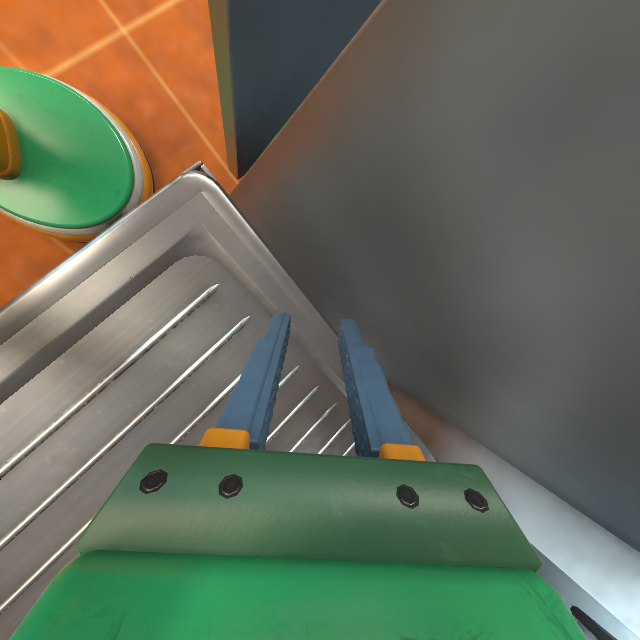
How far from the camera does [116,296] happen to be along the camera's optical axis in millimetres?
201

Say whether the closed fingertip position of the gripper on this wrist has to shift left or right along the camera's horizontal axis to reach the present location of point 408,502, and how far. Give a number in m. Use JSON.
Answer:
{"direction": "right", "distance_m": 0.022}

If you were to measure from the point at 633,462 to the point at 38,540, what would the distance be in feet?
1.76

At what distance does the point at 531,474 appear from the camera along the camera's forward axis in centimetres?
41.8

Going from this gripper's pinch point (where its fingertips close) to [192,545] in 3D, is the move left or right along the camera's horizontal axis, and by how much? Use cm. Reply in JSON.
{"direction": "left", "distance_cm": 1.8}

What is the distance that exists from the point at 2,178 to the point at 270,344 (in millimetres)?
934

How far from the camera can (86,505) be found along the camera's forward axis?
0.24m

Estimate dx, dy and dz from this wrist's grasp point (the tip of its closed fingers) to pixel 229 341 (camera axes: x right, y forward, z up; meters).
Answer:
(-0.091, 0.090, -0.018)

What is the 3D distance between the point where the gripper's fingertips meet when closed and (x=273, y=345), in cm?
5.1

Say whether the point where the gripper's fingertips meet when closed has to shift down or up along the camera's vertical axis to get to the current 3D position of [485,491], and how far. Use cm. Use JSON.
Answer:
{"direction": "down", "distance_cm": 3.3}

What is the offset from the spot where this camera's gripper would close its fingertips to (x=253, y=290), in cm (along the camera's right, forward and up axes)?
(-6.5, 8.4, 3.5)

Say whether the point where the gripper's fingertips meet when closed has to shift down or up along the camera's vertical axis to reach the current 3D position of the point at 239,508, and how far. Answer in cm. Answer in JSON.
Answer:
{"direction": "down", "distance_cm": 3.1}

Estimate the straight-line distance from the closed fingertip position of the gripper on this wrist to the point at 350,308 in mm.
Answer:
333

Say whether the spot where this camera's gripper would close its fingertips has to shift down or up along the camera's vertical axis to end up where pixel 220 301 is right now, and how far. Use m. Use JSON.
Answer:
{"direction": "up", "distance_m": 0.023}

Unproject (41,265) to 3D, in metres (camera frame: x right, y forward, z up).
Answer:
(-0.914, 0.807, 0.179)

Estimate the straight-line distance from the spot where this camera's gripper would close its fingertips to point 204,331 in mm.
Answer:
135

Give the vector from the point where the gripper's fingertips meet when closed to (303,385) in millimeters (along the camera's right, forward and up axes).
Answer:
(-18, 148, -79)

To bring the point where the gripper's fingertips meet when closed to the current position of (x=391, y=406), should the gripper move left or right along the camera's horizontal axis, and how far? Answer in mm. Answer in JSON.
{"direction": "right", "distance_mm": 30}

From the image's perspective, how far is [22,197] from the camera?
0.62 m

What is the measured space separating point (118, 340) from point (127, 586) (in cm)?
23.3
